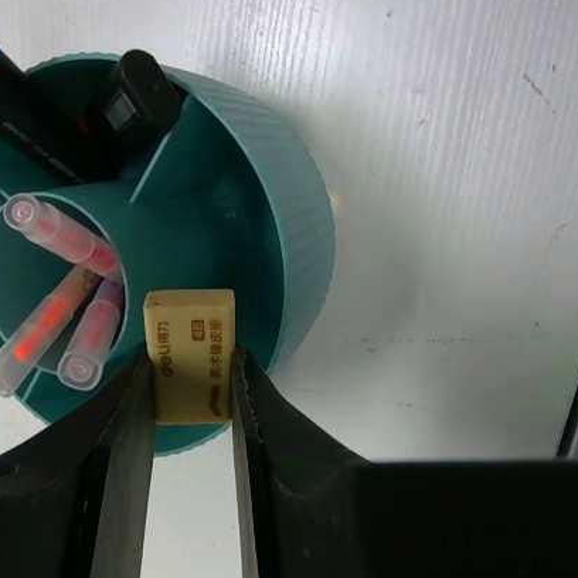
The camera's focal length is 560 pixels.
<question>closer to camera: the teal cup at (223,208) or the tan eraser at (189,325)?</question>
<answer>The nearer one is the tan eraser.</answer>
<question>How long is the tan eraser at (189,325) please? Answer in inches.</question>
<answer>Approximately 1.4 inches.</answer>
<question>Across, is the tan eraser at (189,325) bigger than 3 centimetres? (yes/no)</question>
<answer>no</answer>
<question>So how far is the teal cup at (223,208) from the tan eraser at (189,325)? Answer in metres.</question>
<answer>0.122 metres or so.</answer>
